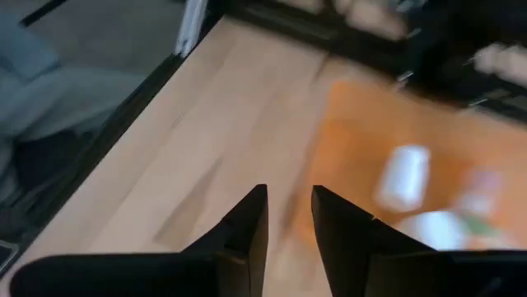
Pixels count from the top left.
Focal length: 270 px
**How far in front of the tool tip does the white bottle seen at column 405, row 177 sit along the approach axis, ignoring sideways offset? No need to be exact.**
About 0.16 m

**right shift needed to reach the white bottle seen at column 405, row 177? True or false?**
True

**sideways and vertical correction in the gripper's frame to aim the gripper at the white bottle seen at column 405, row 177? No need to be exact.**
0.13 m to the right; 0.07 m down

